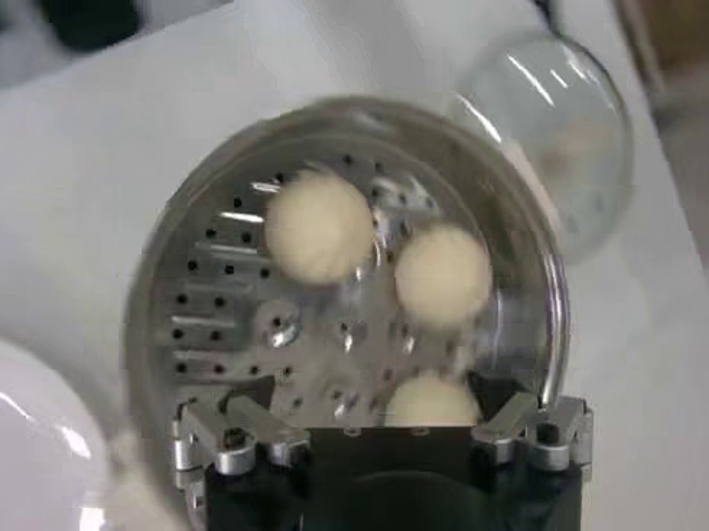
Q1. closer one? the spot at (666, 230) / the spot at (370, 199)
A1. spot at (370, 199)

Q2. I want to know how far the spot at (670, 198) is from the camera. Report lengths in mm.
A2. 687

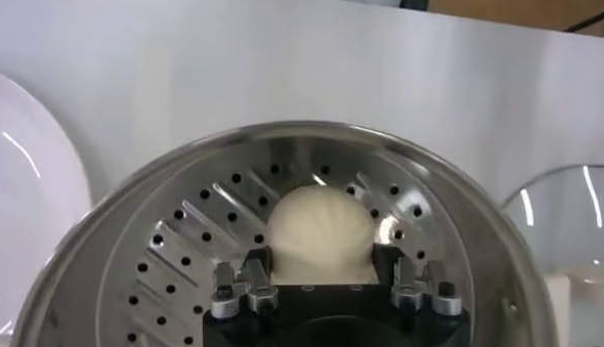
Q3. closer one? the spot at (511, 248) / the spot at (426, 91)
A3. spot at (511, 248)

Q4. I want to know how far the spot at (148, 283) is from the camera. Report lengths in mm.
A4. 244

